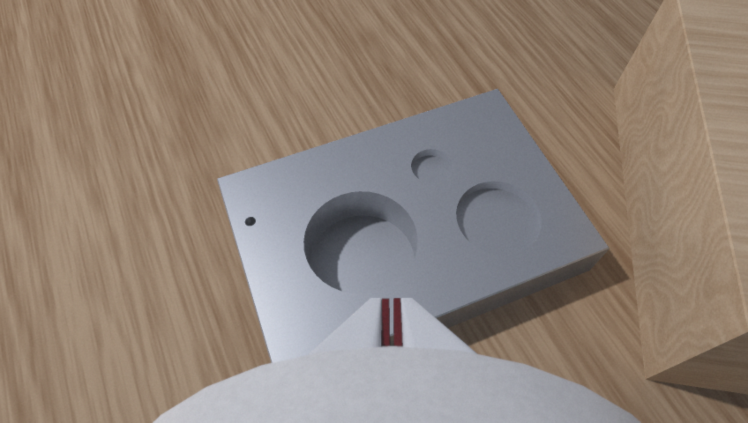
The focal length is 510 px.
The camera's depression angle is 60 degrees.
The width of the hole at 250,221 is 0.4 centimetres.
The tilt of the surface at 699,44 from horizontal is 0 degrees.
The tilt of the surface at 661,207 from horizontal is 90 degrees.
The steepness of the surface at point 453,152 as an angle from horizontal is 1 degree.
